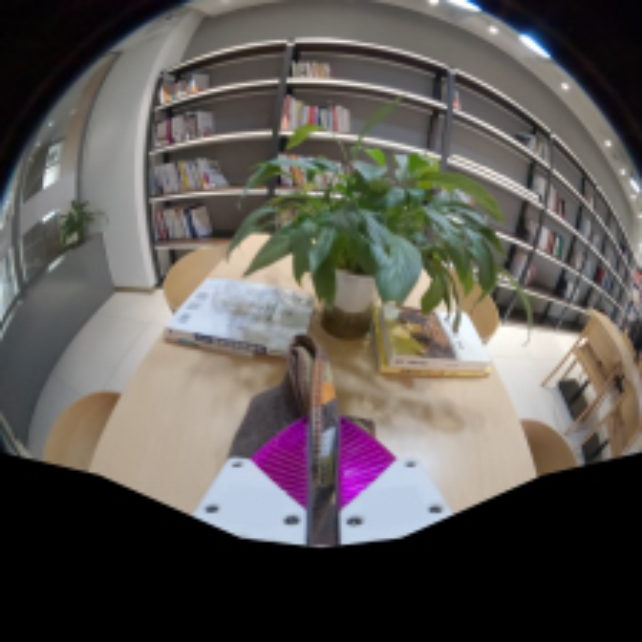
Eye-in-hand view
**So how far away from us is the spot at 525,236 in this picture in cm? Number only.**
158

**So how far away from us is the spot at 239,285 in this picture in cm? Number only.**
51

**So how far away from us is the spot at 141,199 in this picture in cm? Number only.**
139

